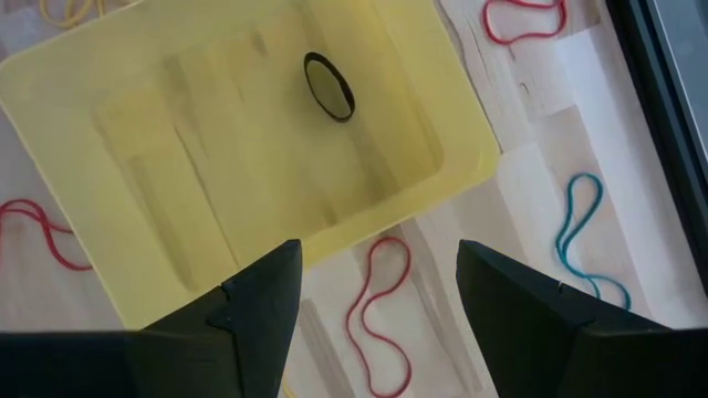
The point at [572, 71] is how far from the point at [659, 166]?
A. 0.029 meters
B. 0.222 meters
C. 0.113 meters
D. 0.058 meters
C.
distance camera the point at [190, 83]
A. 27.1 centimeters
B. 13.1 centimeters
A.
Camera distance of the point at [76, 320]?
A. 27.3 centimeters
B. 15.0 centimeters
A.
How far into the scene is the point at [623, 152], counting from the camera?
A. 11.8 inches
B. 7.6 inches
A.
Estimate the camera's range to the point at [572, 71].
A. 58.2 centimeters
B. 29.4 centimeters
B.
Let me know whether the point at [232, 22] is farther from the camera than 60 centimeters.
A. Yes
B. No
B.
